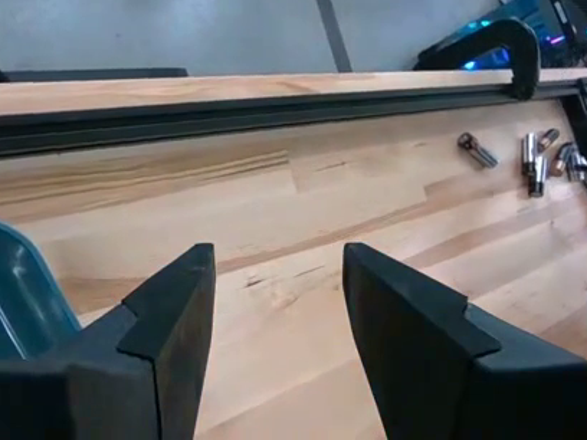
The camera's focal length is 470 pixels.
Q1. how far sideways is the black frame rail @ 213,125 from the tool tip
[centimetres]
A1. 3.2 cm to the left

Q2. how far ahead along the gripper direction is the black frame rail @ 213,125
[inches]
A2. 8.8 in

